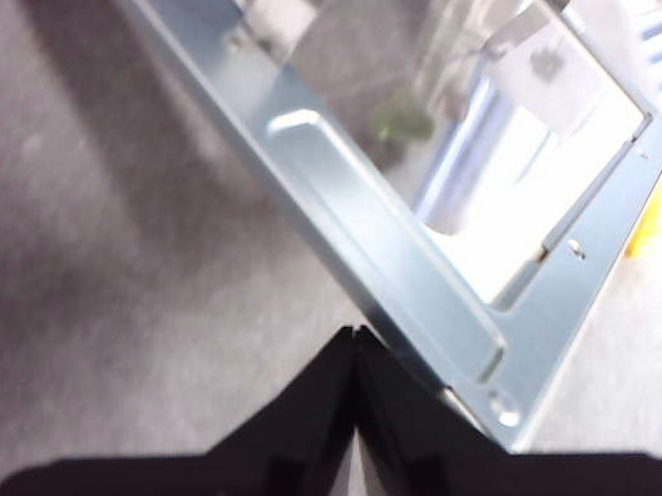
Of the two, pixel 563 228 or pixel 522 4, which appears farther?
pixel 522 4

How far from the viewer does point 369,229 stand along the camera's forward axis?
0.12m

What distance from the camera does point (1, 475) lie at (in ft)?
0.45

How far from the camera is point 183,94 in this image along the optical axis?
0.657ft

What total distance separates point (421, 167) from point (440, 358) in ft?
0.44

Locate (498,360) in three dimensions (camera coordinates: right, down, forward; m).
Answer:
(0.038, 0.025, 0.127)

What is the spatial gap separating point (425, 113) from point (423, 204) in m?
0.06

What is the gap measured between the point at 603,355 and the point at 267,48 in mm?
384

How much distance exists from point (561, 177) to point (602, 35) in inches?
20.76

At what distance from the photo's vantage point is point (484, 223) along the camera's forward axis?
19.3 cm

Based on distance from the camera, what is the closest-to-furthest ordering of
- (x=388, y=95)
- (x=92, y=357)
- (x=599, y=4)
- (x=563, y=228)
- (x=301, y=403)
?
(x=301, y=403) → (x=92, y=357) → (x=563, y=228) → (x=388, y=95) → (x=599, y=4)

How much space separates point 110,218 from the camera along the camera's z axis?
17.1 cm

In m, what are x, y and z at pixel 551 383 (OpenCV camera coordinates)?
(0.051, 0.032, 0.133)

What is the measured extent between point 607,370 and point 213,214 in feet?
1.14

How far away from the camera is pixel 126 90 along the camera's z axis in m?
0.18

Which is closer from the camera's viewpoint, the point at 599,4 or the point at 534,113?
the point at 534,113

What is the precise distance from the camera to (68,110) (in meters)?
0.17

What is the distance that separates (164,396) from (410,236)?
0.295 feet

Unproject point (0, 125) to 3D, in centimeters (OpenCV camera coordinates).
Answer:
(-8.8, -3.3, 15.5)

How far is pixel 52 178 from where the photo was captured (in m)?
0.16

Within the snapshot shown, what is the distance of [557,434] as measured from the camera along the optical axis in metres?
0.34

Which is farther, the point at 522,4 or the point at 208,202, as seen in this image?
the point at 522,4

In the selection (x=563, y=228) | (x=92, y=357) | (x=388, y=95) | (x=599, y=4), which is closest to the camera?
(x=92, y=357)
